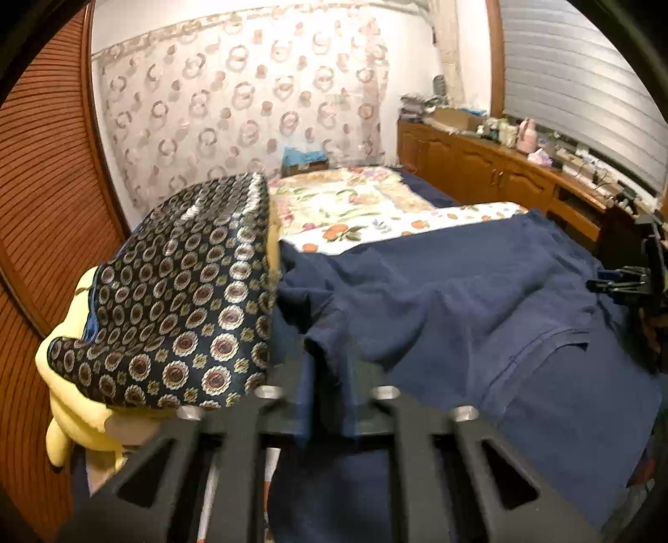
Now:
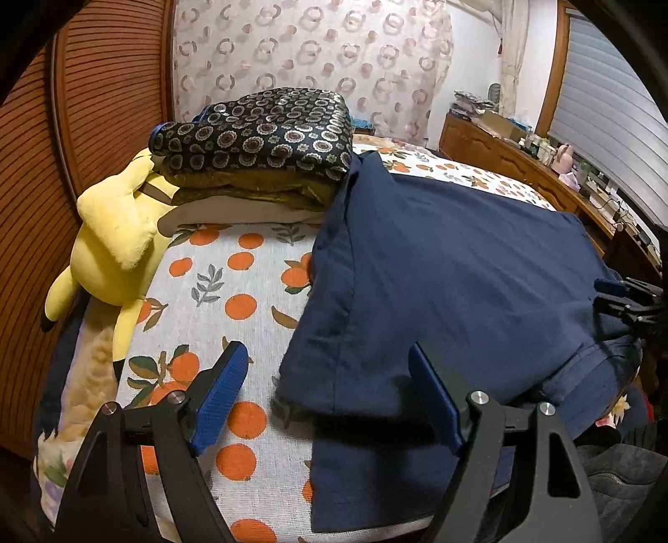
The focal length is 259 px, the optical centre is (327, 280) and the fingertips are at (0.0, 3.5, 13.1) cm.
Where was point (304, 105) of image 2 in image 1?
[197, 248]
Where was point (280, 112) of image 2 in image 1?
[168, 275]
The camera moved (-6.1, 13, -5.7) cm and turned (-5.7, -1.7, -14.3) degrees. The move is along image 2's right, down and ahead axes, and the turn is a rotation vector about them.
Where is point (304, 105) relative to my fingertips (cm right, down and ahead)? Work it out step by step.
Same point in image 1: (197, 248)
Lens distortion: too large to triangulate
Depth: about 24.3 cm
Right of the camera: about -2.6 cm
Down from the camera: about -19.8 cm
Offset = (right, down, depth) - fingertips = (-2.6, -19.8, 24.3) - (0.0, 3.5, 13.1) = (-2.6, -23.3, 11.2) cm
Between the fingers? no
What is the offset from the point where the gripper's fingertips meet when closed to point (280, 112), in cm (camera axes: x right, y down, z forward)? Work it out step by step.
Same point in image 1: (168, 275)
Lens distortion: too large to triangulate
Depth: about 23.6 cm
Right of the camera: about -5.1 cm
Down from the camera: about -18.3 cm
Offset = (right, down, depth) - fingertips = (-5.1, -18.3, 23.6) - (0.0, 3.5, 13.1) = (-5.1, -21.8, 10.5) cm
Between the fingers? no
